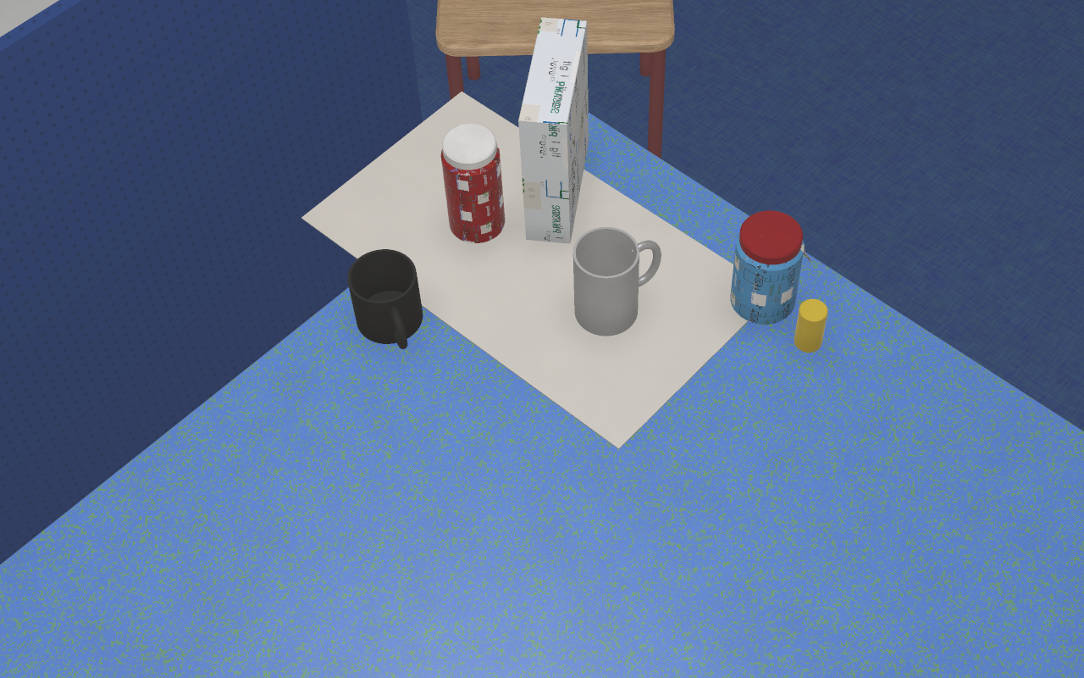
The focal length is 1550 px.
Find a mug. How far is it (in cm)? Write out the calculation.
Pixel: (612, 294)
Edge pixels: (589, 331), (625, 231)
Size in the image = √((625 − 589)² + (331 − 231)²) = 106 px
Real size ≈ 12.6 cm
Distance from the camera = focal length × real size ÷ size in the image = 1550 × 12.6 ÷ 106 = 184.2 cm
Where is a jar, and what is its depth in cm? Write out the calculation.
Pixel: (766, 267)
Edge pixels: (758, 323), (774, 211)
Size in the image = √((774 − 758)² + (323 − 211)²) = 113 px
Real size ≈ 13.7 cm
Distance from the camera = focal length × real size ÷ size in the image = 1550 × 13.7 ÷ 113 = 187.9 cm
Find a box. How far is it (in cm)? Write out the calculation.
Pixel: (555, 130)
Edge pixels: (553, 18), (553, 241)
Size in the image = 241 − 18 = 223 px
Real size ≈ 27.1 cm
Distance from the camera = focal length × real size ÷ size in the image = 1550 × 27.1 ÷ 223 = 188.4 cm
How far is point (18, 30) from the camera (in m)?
1.770
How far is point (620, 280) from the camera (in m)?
1.763
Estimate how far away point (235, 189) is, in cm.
219.5
